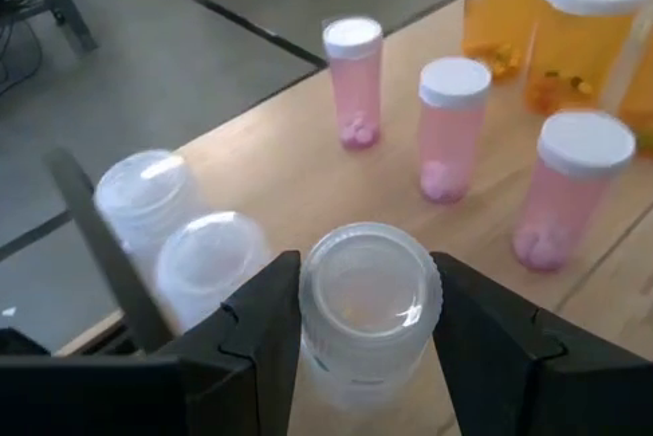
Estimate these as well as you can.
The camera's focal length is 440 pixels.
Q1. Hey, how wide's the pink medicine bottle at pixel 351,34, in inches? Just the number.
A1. 0.9

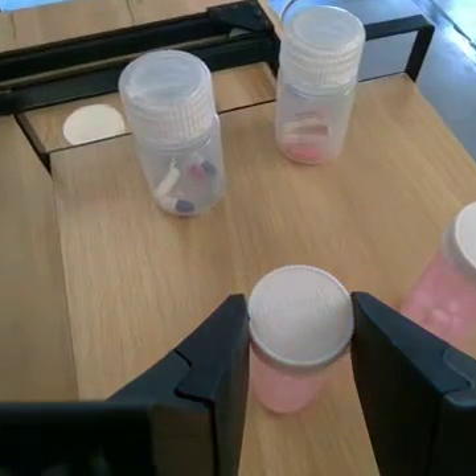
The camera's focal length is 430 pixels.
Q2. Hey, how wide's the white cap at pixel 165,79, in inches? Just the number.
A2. 1.2

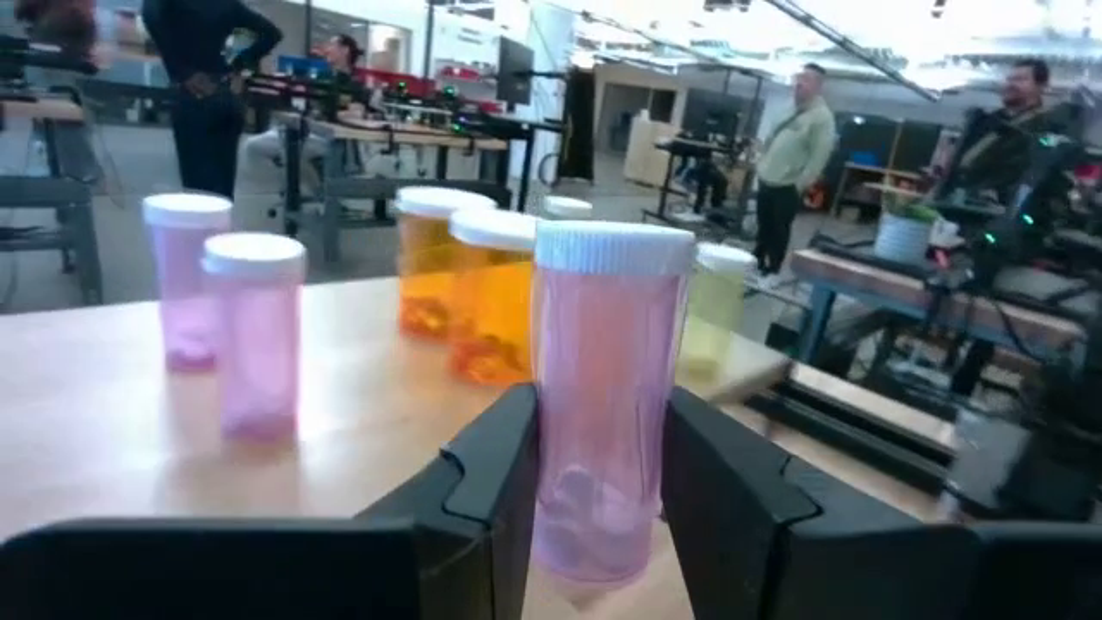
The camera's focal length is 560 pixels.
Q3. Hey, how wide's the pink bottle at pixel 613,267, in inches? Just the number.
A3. 0.9

